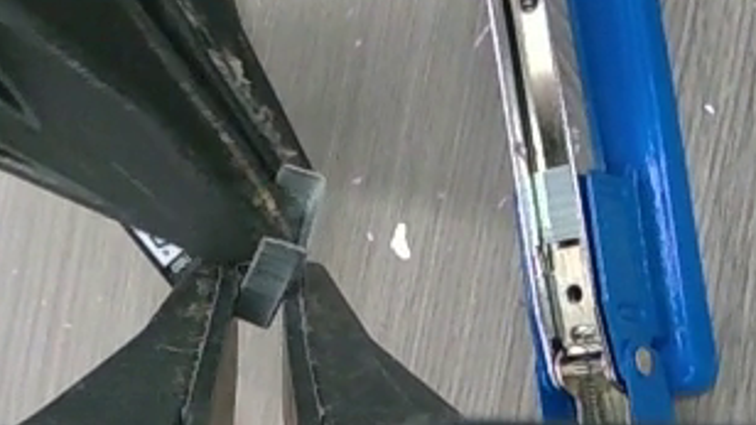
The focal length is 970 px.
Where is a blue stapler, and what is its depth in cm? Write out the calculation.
Location: (607, 239)
Opposite edges: (505, 123), (673, 99)
Size in the image = sqrt((673 - 505)^2 + (123 - 99)^2) = 170 px
Physical size ≈ 3.9 cm
Depth = focal length * physical size / size in the image = 970 * 3.9 / 170 = 22.3 cm
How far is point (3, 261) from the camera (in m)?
0.487
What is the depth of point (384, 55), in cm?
30.0
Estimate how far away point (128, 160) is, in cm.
12.2
